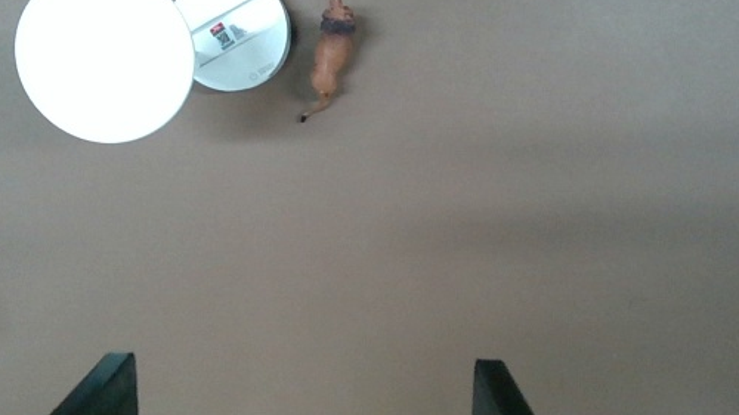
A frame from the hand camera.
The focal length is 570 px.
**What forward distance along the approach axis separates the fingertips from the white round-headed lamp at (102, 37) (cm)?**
22.9 cm

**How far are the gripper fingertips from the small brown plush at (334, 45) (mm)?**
419 mm

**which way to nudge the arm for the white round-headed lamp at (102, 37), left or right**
left

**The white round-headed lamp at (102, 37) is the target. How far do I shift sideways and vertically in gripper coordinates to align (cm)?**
left: 15.0 cm, up: 13.5 cm

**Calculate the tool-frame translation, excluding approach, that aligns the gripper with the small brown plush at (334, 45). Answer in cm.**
right: 0.3 cm, up: 15.2 cm

